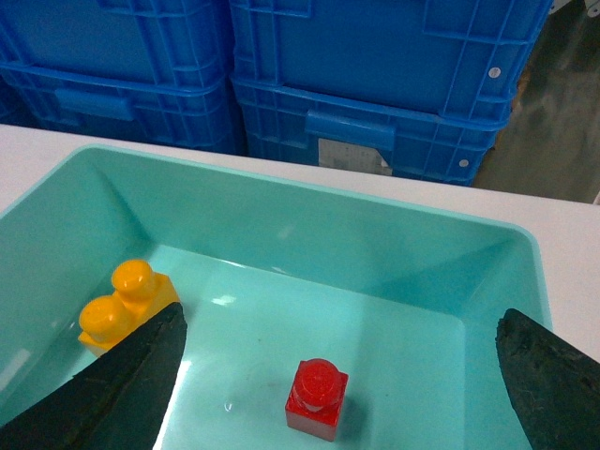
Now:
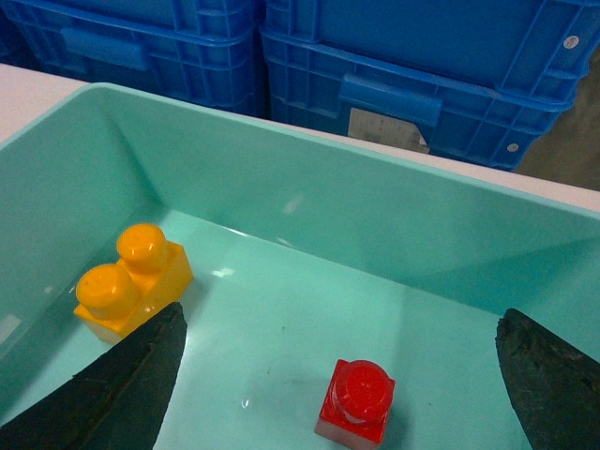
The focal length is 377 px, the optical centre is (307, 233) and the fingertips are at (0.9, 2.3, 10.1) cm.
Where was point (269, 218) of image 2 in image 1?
[244, 246]
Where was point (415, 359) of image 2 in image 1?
[374, 357]
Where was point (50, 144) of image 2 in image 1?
[51, 201]
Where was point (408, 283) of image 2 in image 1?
[368, 293]
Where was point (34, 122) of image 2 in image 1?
[38, 185]
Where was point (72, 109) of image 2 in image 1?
[68, 168]
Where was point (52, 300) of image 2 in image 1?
[57, 333]
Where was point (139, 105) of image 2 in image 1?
[125, 161]
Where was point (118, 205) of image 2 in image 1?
[112, 246]
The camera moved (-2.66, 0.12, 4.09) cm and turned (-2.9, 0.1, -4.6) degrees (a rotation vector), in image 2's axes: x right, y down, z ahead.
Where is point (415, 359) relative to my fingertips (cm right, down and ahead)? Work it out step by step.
In image 1: (374, 357)
Lens distortion: small
With the camera's turn undone = (374, 357) rotated by (2.9, -0.1, 4.6) degrees = (363, 341)
Disparity in x = 363 - 415 = -52 px
Pixels from centre = 363 - 307 = 56 px
Depth = (focal length * move right - pixels from centre * move ahead) / disparity = (377 * (-2.66) - 56 * 4.09) / (-52) = (-1002.82 - 229.04) / (-52) = -1231.86 / (-52) = 23.7 cm
Right of the camera = (x - centre x) * depth / focal length = (415 - 307) * 23.7 / 377 = 6.8 cm
Down from the camera = (y - centre y) * depth / focal length = (359 - 233) * 23.7 / 377 = 7.9 cm
Offset = (right, down, depth) - fingertips = (6.8, 7.9, 23.7) - (0.9, 2.3, 10.1) = (5.9, 5.6, 13.6) cm
If I closed now, would that point be between the fingertips? no
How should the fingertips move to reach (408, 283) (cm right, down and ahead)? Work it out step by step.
In image 1: (368, 293)
Lens distortion: small
With the camera's turn undone = (368, 293) rotated by (2.9, -0.1, 4.6) degrees = (363, 278)
Disparity in x = 363 - 408 = -45 px
Pixels from centre = 363 - 307 = 56 px
Depth = (focal length * move right - pixels from centre * move ahead) / disparity = (377 * (-2.66) - 56 * 4.09) / (-45) = (-1002.82 - 229.04) / (-45) = -1231.86 / (-45) = 27.4 cm
Right of the camera = (x - centre x) * depth / focal length = (408 - 307) * 27.4 / 377 = 7.3 cm
Down from the camera = (y - centre y) * depth / focal length = (283 - 233) * 27.4 / 377 = 3.6 cm
Offset = (right, down, depth) - fingertips = (7.3, 3.6, 27.4) - (0.9, 2.3, 10.1) = (6.4, 1.3, 17.3) cm
If I closed now, would that point be between the fingertips? no
